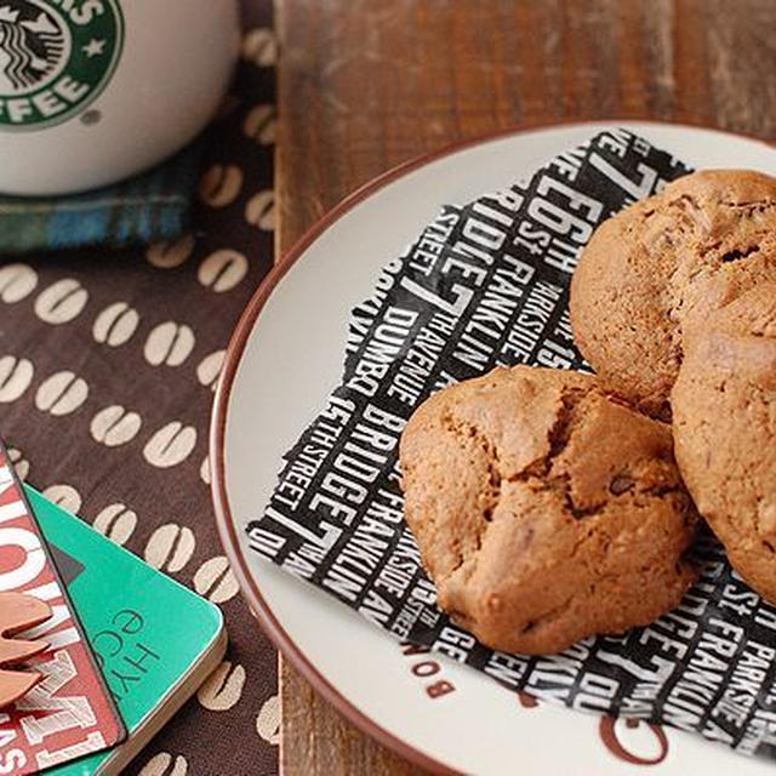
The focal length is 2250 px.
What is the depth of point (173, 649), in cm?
49.8
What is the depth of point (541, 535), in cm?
46.4
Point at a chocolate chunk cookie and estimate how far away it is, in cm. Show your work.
Pixel: (546, 509)
Edge pixels: (417, 410), (669, 606)
Apparent size = √((669 − 417)² + (606 − 410)²) = 319 px
Real size ≈ 6.7 cm
Distance from the camera = focal length × real size ÷ apparent size = 2250 × 6.7 ÷ 319 = 47.3 cm
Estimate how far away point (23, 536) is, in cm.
51.2
